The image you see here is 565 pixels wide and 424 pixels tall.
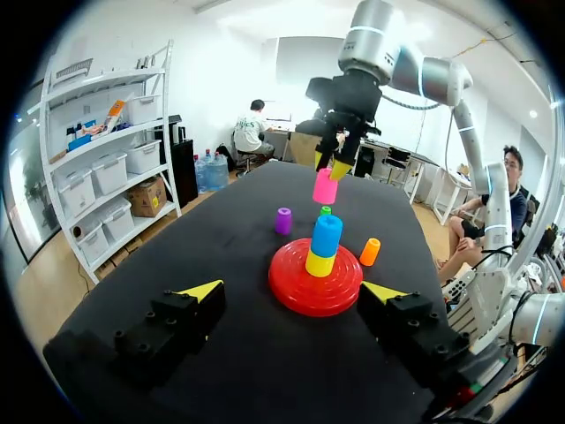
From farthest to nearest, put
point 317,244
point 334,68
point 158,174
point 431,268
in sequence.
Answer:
1. point 334,68
2. point 158,174
3. point 431,268
4. point 317,244

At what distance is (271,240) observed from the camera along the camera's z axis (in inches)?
15.98

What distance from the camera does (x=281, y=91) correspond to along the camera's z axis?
2809mm

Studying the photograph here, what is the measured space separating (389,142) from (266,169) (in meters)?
2.707

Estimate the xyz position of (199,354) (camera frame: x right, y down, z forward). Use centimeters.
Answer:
(-12.4, 18.8, 17.8)

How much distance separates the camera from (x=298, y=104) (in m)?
2.841

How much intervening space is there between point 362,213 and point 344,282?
12.56 inches

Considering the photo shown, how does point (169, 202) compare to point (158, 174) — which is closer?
point (158, 174)

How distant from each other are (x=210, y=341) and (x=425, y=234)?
232.2cm

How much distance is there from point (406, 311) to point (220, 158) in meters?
2.353

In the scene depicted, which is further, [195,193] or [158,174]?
[195,193]

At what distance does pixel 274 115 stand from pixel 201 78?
155.6 centimetres

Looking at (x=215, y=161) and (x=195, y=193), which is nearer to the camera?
(x=195, y=193)

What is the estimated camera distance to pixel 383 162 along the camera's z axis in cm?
222.7

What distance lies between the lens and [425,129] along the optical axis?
224.4 centimetres

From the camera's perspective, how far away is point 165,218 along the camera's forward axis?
1567 millimetres

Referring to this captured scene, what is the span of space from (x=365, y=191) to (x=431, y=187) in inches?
104.78

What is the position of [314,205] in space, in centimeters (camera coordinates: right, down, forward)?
(7.2, -3.3, 56.7)

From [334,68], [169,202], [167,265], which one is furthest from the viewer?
[334,68]

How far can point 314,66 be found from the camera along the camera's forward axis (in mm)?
2429

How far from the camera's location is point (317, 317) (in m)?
0.255

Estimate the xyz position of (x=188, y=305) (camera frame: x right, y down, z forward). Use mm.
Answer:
(-42, 36, 61)

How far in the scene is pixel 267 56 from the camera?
250.0cm
